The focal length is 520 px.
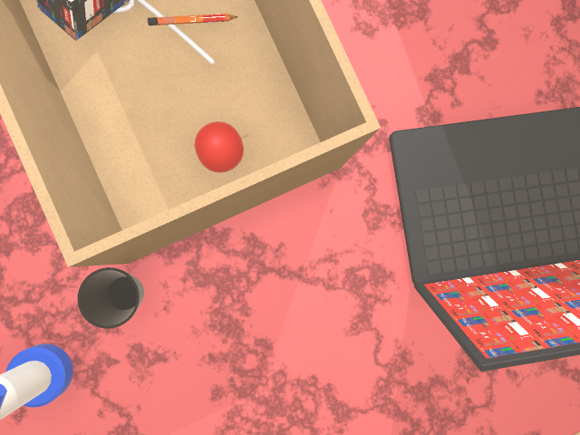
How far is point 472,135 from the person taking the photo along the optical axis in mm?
697

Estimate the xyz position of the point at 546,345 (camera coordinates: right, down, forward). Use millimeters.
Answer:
(254, 127, 519)

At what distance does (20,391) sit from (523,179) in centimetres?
65.0

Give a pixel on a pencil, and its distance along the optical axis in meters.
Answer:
(189, 19), 0.669 meters

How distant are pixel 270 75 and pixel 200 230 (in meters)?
0.22

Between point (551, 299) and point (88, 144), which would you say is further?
point (88, 144)

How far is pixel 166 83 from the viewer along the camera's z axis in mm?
682

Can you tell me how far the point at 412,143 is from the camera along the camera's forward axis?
0.69 metres

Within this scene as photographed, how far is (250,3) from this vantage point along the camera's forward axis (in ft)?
2.29

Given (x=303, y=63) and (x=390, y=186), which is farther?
(x=390, y=186)

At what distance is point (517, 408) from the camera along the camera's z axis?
686 millimetres

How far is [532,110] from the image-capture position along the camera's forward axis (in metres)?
0.72

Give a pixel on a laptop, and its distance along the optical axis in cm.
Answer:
(497, 232), 68.8 cm

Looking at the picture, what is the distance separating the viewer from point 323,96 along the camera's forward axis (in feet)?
1.90

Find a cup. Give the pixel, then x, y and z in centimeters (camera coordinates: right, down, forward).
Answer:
[110, 297], at (-22.6, 10.1, 65.6)

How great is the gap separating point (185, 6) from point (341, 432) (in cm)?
59.0

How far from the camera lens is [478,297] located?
62.2cm

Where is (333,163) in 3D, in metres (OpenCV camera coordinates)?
(0.050, -0.061, 0.596)

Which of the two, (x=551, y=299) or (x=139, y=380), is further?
(x=139, y=380)

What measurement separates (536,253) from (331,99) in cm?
35.9
